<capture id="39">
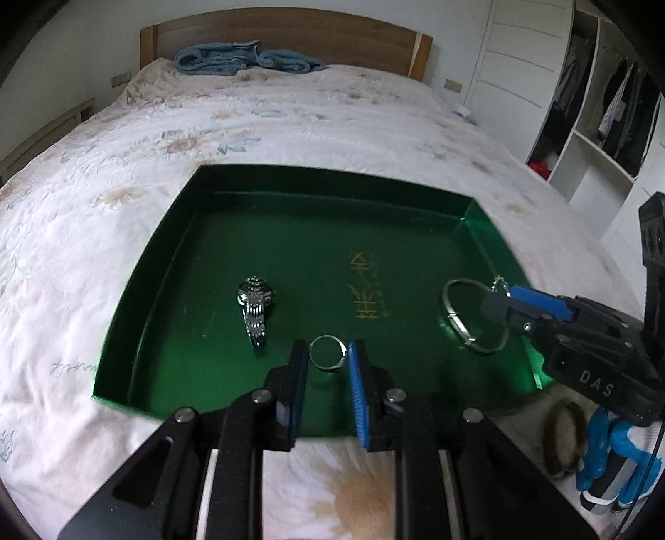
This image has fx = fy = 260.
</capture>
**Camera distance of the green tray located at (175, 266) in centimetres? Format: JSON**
{"value_cm": 16.7}

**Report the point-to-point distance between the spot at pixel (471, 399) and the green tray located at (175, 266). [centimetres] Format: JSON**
{"value_cm": 22.8}

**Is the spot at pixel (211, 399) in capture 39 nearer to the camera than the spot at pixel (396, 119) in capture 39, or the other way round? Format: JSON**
{"value": "spot at pixel (211, 399) in capture 39"}

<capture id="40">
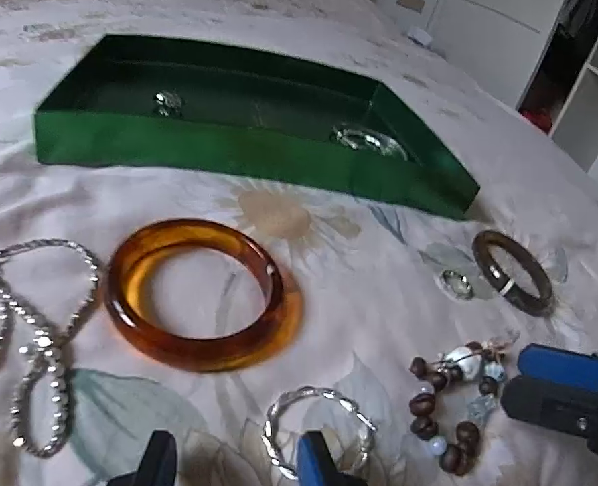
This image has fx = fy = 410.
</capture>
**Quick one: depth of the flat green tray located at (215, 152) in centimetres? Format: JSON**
{"value_cm": 23.5}

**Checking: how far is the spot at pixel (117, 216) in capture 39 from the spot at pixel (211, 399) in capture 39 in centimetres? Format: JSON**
{"value_cm": 21.9}

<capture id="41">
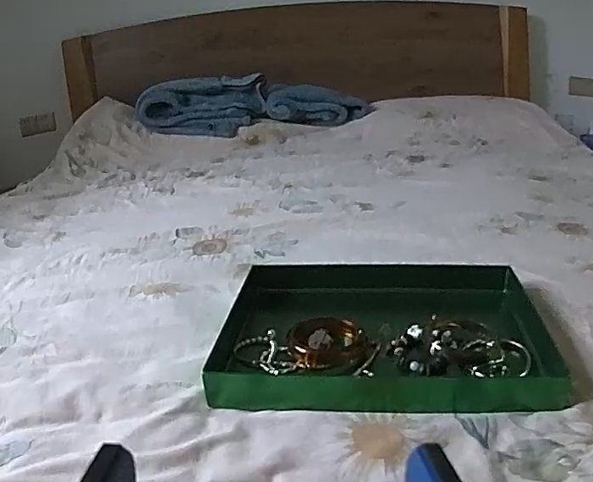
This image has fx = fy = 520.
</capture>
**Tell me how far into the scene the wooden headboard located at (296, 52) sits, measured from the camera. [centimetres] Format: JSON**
{"value_cm": 190.1}

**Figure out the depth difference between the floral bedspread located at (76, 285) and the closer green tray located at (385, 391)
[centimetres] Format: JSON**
{"value_cm": 28.6}

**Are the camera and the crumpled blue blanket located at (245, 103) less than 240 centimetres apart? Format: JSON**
{"value": true}

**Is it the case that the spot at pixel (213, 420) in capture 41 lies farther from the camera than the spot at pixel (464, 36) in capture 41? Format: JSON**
{"value": false}

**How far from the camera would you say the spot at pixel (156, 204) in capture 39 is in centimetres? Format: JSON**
{"value_cm": 21.0}

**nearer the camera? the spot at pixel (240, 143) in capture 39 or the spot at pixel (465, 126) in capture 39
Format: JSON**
{"value": "spot at pixel (240, 143) in capture 39"}

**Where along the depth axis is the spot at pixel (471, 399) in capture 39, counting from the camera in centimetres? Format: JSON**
{"value_cm": 13.5}

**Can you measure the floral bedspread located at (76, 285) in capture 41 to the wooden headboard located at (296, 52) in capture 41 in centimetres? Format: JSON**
{"value_cm": 148.9}

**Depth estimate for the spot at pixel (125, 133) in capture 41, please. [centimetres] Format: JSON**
{"value_cm": 161.7}

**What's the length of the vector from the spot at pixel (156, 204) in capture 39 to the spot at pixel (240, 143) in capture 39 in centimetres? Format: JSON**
{"value_cm": 17.6}

